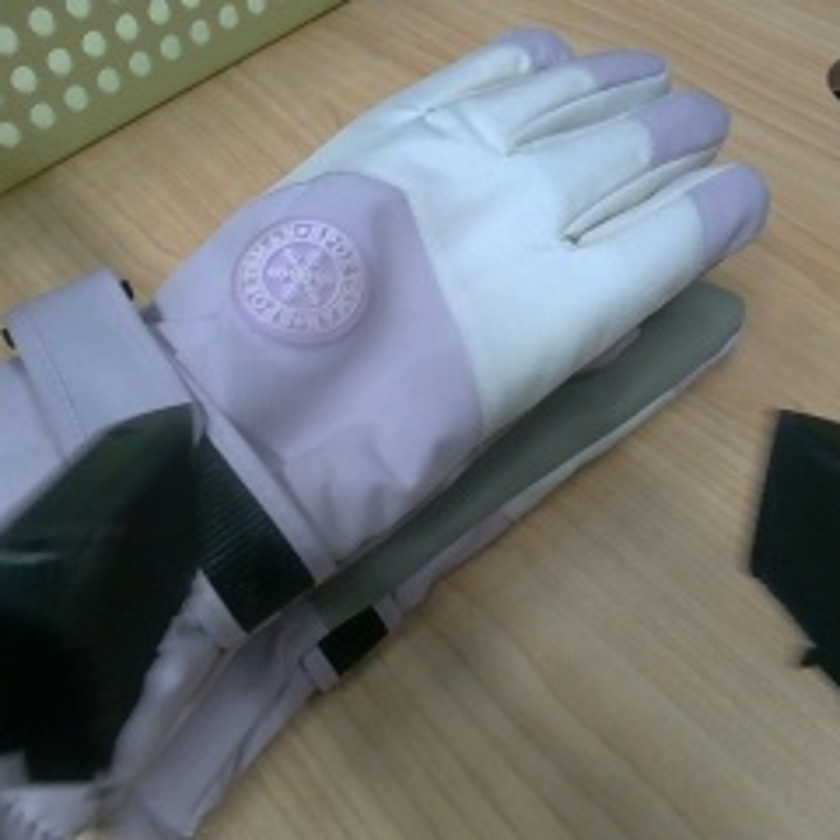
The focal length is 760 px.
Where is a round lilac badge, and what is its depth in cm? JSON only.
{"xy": [302, 271], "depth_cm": 16.2}
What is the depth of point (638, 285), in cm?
16.8
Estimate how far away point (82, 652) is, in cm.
6.3
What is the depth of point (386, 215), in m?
0.17
